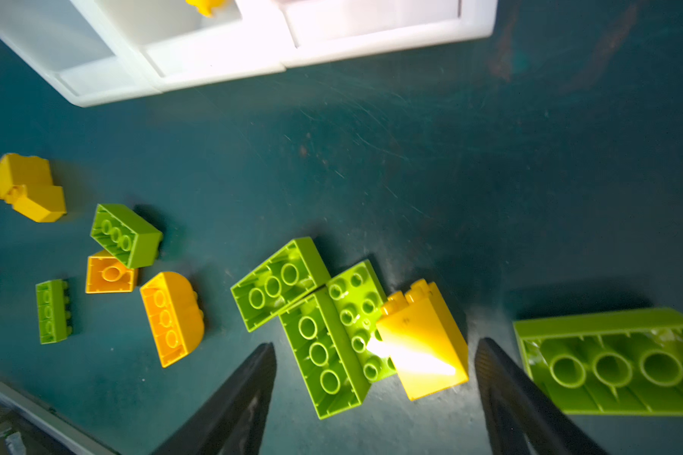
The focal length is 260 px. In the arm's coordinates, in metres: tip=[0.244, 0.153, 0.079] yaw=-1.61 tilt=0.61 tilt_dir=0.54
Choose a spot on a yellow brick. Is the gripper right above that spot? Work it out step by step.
Yellow brick: at (423, 342)
Where the gripper would land: (389, 318)
Error right in the picture ~ 0.017 m
Error up in the picture ~ -0.009 m
Picture right, in the arm's axes = (cos(yaw), sin(yaw)) = (cos(-1.61), sin(-1.61)) = (-0.039, -0.999)
Picture up, in the arm's axes = (-sin(yaw), cos(yaw)) = (0.999, -0.039)
Move = error right * picture right + error up * picture up = 0.017 * (-0.039, -0.999) + (-0.009) * (0.999, -0.039) = (-0.010, -0.017) m
New position = tip + move = (0.244, 0.153) + (-0.010, -0.017) = (0.234, 0.136) m
Length of the move = sqrt((-0.010)**2 + (-0.017)**2) = 0.01972 m
Lined up (within 0.02 m)? 0.01972 < 0.02, so yes
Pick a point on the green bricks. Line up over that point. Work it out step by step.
Green bricks: at (323, 347)
Where the gripper would land: (389, 318)
Error right in the picture ~ -0.044 m
Error up in the picture ~ -0.025 m
Picture right, in the arm's axes = (cos(yaw), sin(yaw)) = (cos(-1.61), sin(-1.61)) = (-0.039, -0.999)
Picture up, in the arm's axes = (-sin(yaw), cos(yaw)) = (0.999, -0.039)
Move = error right * picture right + error up * picture up = -0.044 * (-0.039, -0.999) + (-0.025) * (0.999, -0.039) = (-0.023, 0.045) m
New position = tip + move = (0.244, 0.153) + (-0.023, 0.045) = (0.221, 0.198) m
Length of the move = sqrt((-0.023)**2 + 0.045**2) = 0.051 m
Lined up before moving (within 0.02 m)? 0.051 >= 0.02, so no
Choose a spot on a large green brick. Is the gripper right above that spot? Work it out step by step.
Large green brick: at (619, 362)
Where the gripper would land: (389, 318)
Error right in the picture ~ 0.098 m
Error up in the picture ~ -0.010 m
Picture right, in the arm's axes = (cos(yaw), sin(yaw)) = (cos(-1.61), sin(-1.61)) = (-0.039, -0.999)
Picture up, in the arm's axes = (-sin(yaw), cos(yaw)) = (0.999, -0.039)
Move = error right * picture right + error up * picture up = 0.098 * (-0.039, -0.999) + (-0.010) * (0.999, -0.039) = (-0.014, -0.098) m
New position = tip + move = (0.244, 0.153) + (-0.014, -0.098) = (0.230, 0.055) m
Length of the move = sqrt((-0.014)**2 + (-0.098)**2) = 0.099 m
Lined up (within 0.02 m)? 0.099 >= 0.02, so no
